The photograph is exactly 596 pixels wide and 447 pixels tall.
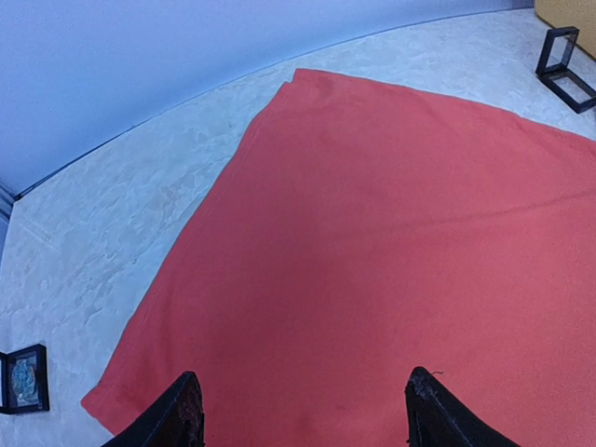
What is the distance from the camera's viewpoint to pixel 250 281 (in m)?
0.251

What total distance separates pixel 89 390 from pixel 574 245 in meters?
0.432

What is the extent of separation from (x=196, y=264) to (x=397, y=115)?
0.790 ft

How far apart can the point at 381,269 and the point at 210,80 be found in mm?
356

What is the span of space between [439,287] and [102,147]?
443mm

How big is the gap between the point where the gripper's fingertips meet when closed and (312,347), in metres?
0.126

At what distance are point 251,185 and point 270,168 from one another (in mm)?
25

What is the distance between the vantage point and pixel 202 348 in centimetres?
22.9

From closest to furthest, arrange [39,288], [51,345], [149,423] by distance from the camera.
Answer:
[149,423], [51,345], [39,288]

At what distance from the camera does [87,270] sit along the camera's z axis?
0.291m

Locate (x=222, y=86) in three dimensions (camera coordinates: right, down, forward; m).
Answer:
(-0.103, -0.185, 0.408)

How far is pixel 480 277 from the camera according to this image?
0.216 metres

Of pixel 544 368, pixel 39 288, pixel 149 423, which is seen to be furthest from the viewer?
pixel 39 288

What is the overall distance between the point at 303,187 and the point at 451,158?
13.8 cm

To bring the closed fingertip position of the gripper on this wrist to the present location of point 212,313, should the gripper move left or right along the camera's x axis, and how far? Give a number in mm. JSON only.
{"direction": "left", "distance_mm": 68}

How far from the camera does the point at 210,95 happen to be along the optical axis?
0.399 m

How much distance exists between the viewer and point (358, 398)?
192 millimetres

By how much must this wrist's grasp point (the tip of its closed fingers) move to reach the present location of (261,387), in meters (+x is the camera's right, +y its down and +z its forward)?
(-0.027, 0.062, 0.113)

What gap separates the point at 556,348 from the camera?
0.570 feet

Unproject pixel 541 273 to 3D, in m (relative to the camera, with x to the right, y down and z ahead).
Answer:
(0.187, 0.038, 0.204)

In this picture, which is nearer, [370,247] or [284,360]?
[284,360]

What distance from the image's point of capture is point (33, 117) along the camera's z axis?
345 millimetres

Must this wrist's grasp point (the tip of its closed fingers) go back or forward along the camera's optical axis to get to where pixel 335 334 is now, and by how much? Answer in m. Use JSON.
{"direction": "forward", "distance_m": 0.123}

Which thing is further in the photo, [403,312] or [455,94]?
[455,94]

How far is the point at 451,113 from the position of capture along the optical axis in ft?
0.991

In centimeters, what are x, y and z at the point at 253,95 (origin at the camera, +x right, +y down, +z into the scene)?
(-5.5, -15.7, 37.9)

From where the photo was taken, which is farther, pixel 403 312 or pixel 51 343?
pixel 51 343
